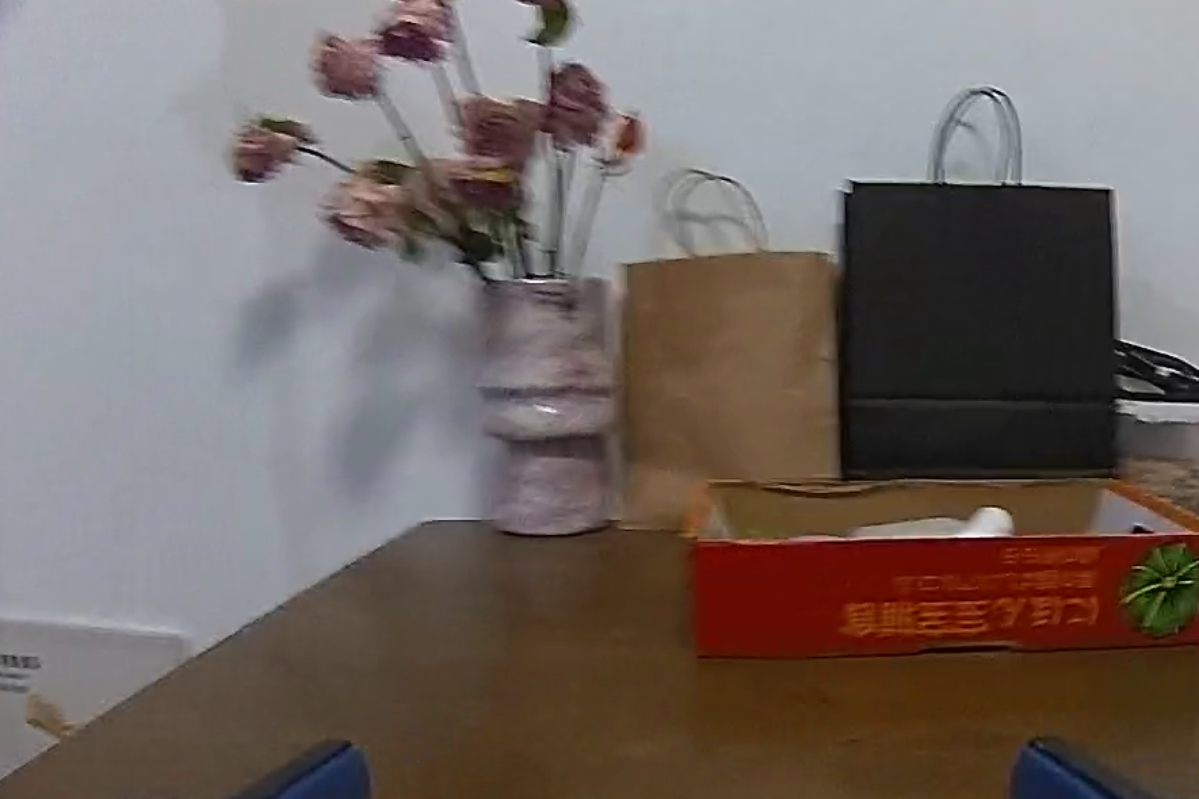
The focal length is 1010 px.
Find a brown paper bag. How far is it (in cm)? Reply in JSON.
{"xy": [732, 393], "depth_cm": 94.4}
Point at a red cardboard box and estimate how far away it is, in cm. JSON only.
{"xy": [1100, 564], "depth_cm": 55.5}
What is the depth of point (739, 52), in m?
0.953
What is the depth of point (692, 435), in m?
0.956
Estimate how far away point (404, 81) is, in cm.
97.8
